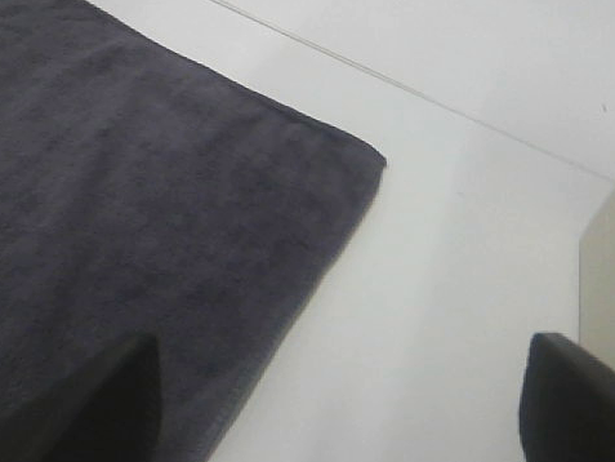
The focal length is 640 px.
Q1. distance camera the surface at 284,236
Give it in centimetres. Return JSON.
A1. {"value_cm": 35}

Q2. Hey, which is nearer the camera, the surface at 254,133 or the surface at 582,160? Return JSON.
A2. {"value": "surface at 254,133"}

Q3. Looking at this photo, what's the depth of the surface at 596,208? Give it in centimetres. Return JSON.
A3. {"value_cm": 43}

